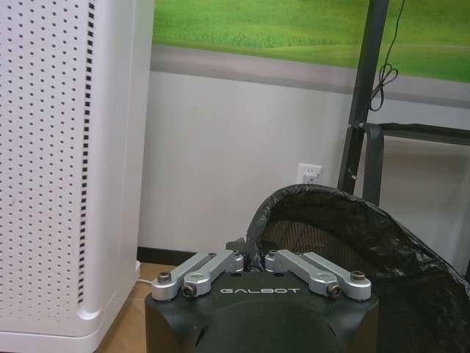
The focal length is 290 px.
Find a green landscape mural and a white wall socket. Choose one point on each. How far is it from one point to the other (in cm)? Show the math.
Green landscape mural: pixel (307, 31), depth ≈ 95.9 cm
White wall socket: pixel (309, 173), depth ≈ 102.5 cm
Offset across the image ≈ 47.3 cm
Depth offset = 102.5 - 95.9 = 6.6 cm
Total distance = sqrt(offset across the image^2 + depth offset^2) = sqrt(47.3^2 + 6.6^2) = 47.8 cm
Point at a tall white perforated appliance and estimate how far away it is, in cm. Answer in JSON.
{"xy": [76, 55], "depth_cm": 46.3}
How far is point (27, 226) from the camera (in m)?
0.508
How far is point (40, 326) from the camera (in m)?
0.538
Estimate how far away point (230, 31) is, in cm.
95.5
